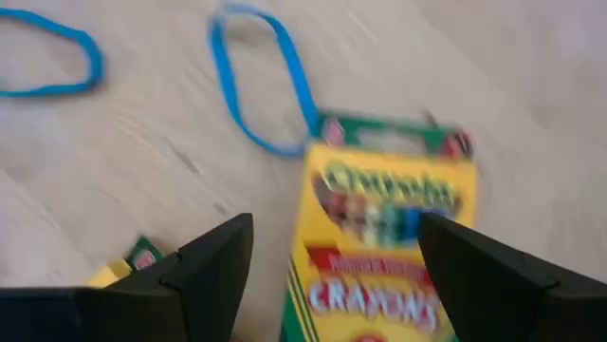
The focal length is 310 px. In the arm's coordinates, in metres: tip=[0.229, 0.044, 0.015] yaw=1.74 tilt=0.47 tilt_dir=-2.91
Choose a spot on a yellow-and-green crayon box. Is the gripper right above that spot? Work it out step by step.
Yellow-and-green crayon box: at (394, 256)
Spot straight below the gripper: (332, 221)
Gap right in the picture ≈ 0.025 m
Gap up in the picture ≈ -0.014 m
Picture right, in the arm's axes = (cos(yaw), sin(yaw)) = (cos(1.74), sin(1.74)) = (-0.168, 0.986)
Picture up, in the arm's axes = (-sin(yaw), cos(yaw)) = (-0.986, -0.168)
Move = gap right · picture right + gap up · picture up = 0.025 · (-0.168, 0.986) + (-0.014) · (-0.986, -0.168) = (0.010, 0.027) m
Target = tip + move = (0.229, 0.044) + (0.010, 0.027) = (0.239, 0.071) m
Length of the move = √(0.010² + 0.027²) = 0.029 m
Lined up (within 0.02 m)? 0.029 ≥ 0.02, so no
